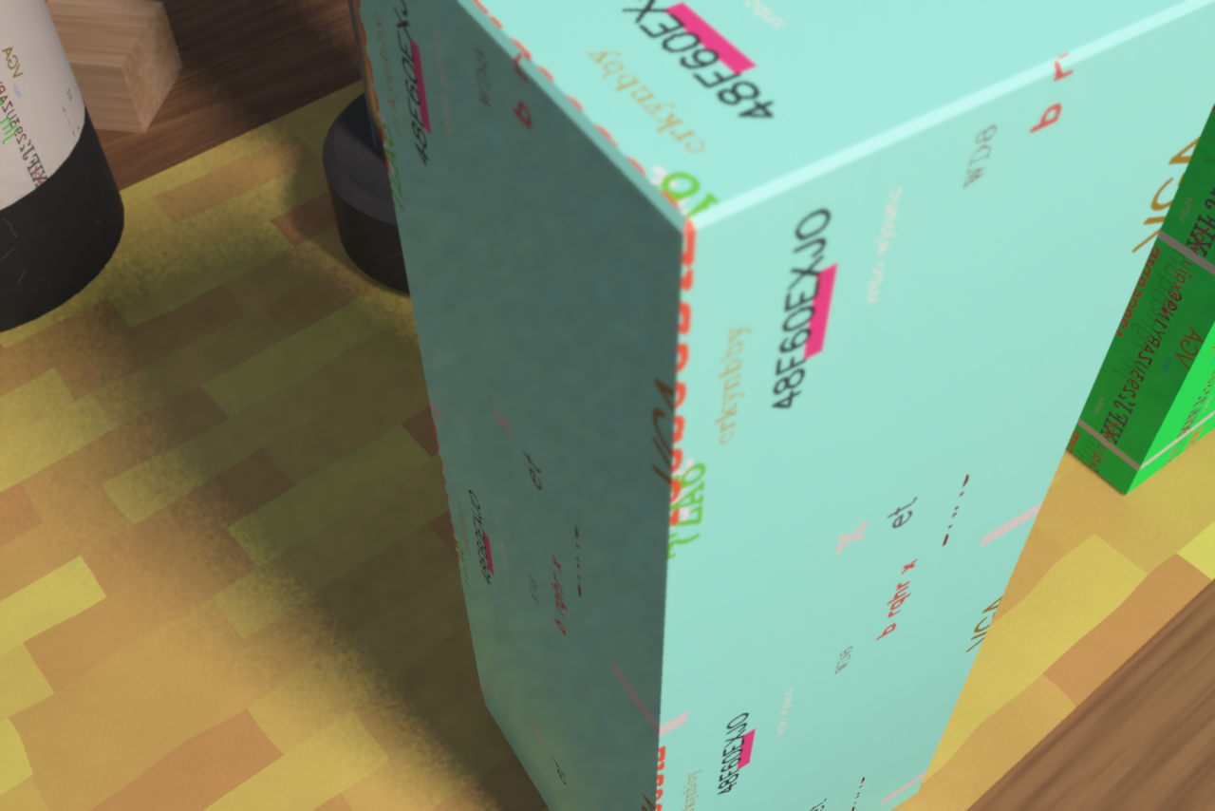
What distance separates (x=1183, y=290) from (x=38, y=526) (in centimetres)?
28.5

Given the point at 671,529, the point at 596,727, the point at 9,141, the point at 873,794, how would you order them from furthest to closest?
the point at 9,141 > the point at 873,794 > the point at 596,727 > the point at 671,529

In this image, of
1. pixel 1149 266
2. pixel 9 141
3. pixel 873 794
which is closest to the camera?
pixel 873 794

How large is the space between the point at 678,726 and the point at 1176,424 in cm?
19.7

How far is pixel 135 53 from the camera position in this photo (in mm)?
427

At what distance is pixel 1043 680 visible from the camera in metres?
0.302

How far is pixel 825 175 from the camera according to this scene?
11.2 centimetres

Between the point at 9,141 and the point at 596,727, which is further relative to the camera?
the point at 9,141

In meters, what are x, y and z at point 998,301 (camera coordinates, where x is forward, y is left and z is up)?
(0.146, -0.044, 0.012)

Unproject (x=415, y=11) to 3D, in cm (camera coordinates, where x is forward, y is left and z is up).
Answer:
(14.1, 2.1, 4.3)

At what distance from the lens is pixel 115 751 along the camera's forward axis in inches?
11.54

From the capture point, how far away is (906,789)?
10.90 inches

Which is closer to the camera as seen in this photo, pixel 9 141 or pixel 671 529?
pixel 671 529

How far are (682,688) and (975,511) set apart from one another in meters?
0.051

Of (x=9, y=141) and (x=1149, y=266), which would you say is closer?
(x=1149, y=266)

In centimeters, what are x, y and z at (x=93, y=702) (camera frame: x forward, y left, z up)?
(30.1, 12.0, -6.9)

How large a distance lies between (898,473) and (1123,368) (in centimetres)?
17.7

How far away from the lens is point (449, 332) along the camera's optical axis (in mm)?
186

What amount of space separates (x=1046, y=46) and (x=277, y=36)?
1.318 feet

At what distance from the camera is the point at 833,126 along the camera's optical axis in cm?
11.4

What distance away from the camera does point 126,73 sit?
1.386 feet

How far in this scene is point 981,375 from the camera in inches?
6.16

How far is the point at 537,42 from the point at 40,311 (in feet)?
0.996
